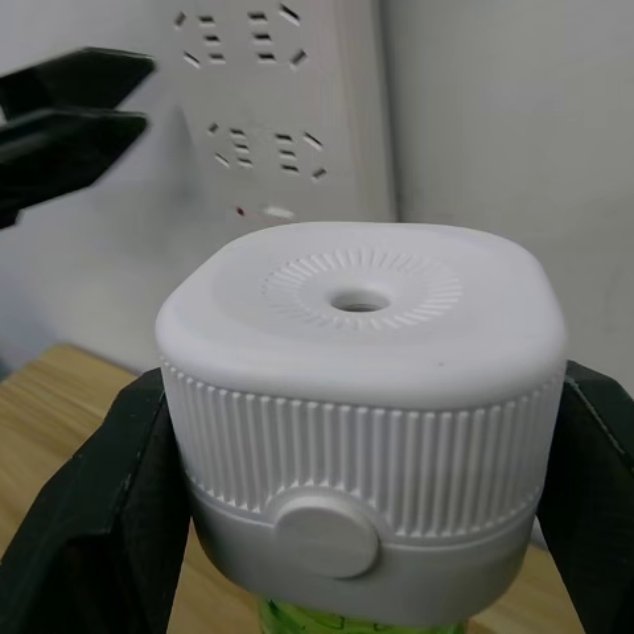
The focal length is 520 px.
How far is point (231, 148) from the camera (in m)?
0.21
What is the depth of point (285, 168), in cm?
20.6
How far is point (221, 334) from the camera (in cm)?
6.4
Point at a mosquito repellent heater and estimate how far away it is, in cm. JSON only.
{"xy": [362, 410], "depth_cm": 5.7}
